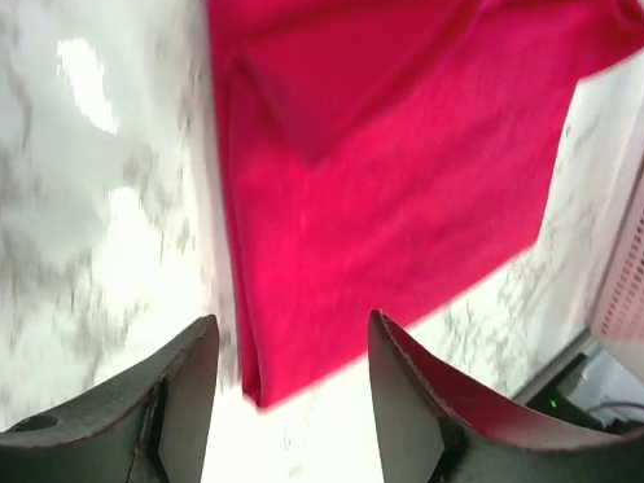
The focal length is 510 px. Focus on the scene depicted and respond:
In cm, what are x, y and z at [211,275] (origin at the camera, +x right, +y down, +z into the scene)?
(-4.3, 1.3, 19.6)

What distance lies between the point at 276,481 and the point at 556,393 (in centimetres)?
45.0

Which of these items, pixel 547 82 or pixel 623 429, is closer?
pixel 547 82

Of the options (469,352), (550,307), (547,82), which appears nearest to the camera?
(547,82)

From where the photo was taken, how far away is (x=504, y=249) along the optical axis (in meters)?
0.320

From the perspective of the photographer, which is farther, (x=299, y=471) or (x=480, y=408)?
(x=299, y=471)

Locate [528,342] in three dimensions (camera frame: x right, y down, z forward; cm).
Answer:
(20.3, 10.0, 50.5)

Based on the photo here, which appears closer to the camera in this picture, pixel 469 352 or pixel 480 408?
pixel 480 408

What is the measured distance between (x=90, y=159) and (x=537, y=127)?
0.794 ft

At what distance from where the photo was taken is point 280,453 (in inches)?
11.23

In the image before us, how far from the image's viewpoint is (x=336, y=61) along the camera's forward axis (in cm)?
15.9

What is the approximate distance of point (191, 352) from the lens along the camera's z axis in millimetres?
109

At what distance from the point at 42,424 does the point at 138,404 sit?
0.60 inches

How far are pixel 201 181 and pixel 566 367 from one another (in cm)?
60.4

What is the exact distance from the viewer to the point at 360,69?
16.2cm

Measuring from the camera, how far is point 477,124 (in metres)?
0.253

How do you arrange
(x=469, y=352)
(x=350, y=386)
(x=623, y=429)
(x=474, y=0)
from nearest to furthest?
(x=474, y=0) < (x=350, y=386) < (x=469, y=352) < (x=623, y=429)

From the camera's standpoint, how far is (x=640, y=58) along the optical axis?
387 mm

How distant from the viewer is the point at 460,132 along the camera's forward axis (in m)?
0.246

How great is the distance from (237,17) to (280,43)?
1.5cm

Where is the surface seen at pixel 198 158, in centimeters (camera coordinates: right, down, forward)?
(-4.2, -2.8, 17.1)

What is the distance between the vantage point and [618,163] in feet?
1.490

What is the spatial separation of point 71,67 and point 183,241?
68mm
